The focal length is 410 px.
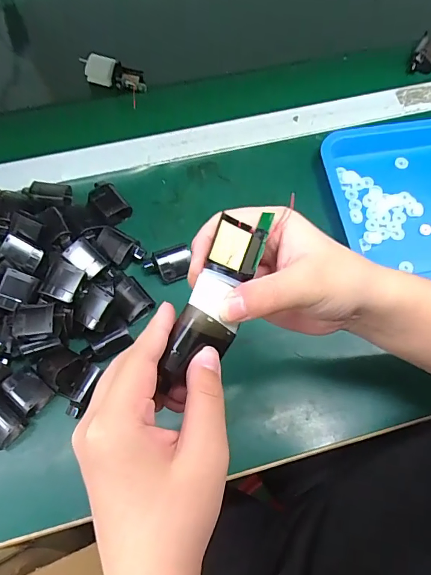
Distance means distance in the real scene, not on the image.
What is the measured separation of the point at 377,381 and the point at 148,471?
1.099ft

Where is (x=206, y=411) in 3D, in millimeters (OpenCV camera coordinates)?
(-5, 69, 219)

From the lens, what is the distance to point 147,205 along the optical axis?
1.726 feet

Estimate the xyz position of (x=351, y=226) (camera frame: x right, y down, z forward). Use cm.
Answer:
(17.2, -7.4, 52.2)

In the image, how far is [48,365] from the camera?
0.437 meters

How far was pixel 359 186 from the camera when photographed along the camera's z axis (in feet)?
1.789

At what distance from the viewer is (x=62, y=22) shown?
0.890 metres

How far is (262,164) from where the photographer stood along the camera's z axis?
56.8cm

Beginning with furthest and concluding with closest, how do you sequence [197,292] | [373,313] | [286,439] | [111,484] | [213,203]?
1. [213,203]
2. [286,439]
3. [373,313]
4. [197,292]
5. [111,484]

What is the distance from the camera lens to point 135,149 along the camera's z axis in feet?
1.863

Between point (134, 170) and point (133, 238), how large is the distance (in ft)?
0.324

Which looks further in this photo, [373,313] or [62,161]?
[62,161]

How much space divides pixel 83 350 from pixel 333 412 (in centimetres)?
27.9

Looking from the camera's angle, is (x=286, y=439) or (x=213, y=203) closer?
(x=286, y=439)

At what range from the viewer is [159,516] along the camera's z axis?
0.186 metres

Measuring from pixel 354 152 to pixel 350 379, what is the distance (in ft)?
1.003

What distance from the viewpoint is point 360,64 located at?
0.634 metres

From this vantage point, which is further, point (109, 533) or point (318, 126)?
point (318, 126)

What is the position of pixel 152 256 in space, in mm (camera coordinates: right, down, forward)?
(-73, -34, 484)

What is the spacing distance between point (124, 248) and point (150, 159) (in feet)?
0.448

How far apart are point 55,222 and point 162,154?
169 millimetres

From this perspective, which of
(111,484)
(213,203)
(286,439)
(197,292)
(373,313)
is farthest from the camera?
(213,203)

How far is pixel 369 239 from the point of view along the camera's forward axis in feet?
1.691
